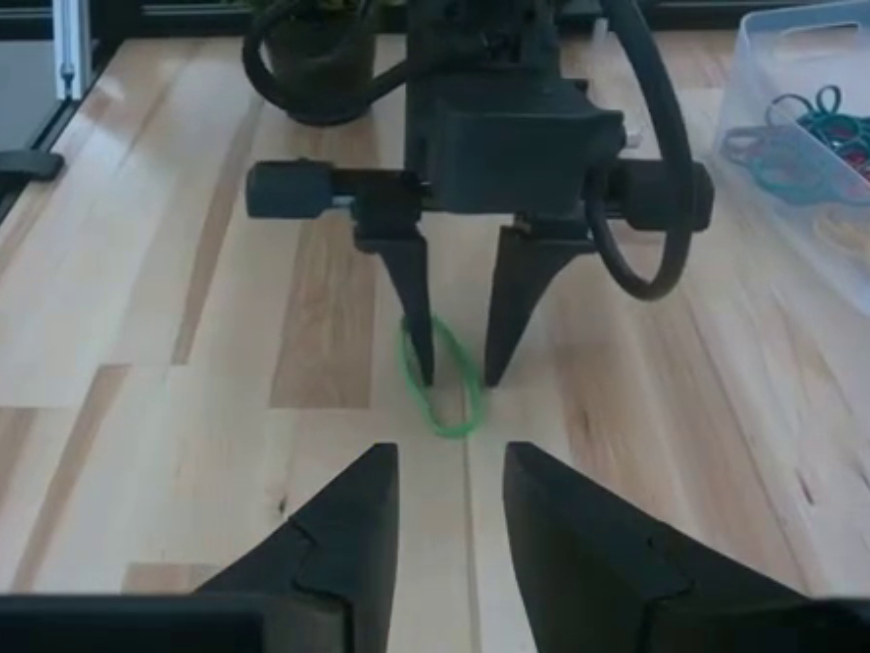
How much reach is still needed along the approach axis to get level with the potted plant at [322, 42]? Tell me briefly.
Still 34.7cm.
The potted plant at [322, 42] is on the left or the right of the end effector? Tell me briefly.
It's left for the potted plant at [322, 42].
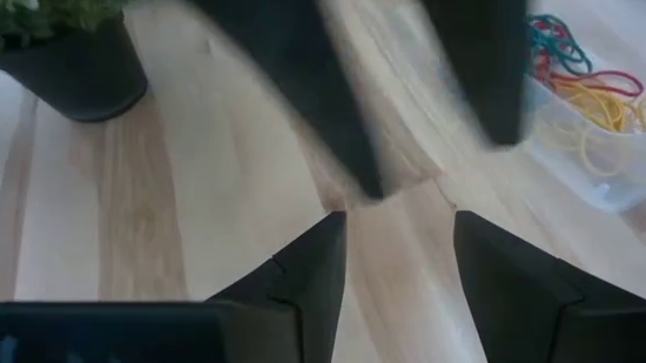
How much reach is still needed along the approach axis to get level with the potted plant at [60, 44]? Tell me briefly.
Still 13.1cm.
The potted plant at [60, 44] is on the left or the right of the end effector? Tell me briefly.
It's left for the potted plant at [60, 44].
